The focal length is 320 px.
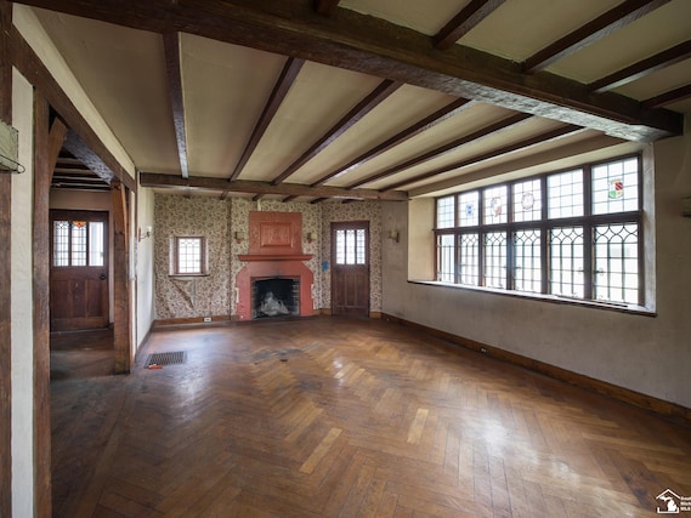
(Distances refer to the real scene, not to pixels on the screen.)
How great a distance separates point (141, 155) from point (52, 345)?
3.43 m

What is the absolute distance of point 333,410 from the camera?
295 cm

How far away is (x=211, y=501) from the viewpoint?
1835 millimetres

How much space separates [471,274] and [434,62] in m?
4.24

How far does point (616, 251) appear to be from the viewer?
370 centimetres

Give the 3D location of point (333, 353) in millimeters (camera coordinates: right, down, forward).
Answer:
(-189, 1359, 4626)

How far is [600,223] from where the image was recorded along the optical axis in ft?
12.5

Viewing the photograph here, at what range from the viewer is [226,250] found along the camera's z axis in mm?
6670

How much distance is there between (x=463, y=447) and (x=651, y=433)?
63.1 inches

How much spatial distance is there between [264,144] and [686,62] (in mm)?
3339

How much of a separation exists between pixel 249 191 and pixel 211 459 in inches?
157

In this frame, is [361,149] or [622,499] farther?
[361,149]

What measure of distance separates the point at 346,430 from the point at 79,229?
619cm

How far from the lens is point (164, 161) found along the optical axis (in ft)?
13.4

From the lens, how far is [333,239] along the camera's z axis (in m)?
7.41

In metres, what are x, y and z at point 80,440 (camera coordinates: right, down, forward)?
(-2.06, 1.41, 2.39)

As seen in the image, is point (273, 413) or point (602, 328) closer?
point (273, 413)

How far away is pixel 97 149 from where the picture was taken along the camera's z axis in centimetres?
253

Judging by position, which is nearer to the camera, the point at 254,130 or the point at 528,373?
the point at 254,130

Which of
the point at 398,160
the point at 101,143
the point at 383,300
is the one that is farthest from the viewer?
the point at 383,300

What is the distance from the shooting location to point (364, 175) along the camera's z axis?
496cm

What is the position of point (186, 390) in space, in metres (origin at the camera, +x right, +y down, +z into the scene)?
(-1.69, 1.38, 3.31)

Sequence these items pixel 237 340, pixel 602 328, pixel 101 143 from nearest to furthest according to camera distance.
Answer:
pixel 101 143 → pixel 602 328 → pixel 237 340
